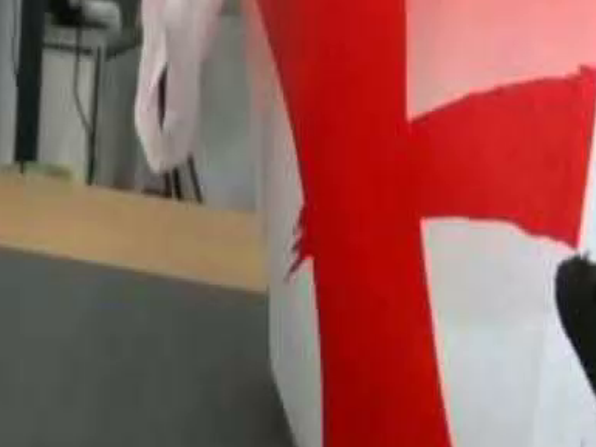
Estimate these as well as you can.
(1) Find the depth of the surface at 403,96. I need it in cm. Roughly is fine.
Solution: 21 centimetres
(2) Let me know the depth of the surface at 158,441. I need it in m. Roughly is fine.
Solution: 0.38 metres
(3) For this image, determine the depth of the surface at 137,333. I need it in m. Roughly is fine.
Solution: 0.49 metres
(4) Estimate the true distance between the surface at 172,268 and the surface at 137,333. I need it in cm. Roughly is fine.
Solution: 13 centimetres
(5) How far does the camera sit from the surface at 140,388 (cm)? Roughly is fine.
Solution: 42 centimetres
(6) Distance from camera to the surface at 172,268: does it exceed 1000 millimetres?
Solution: nope
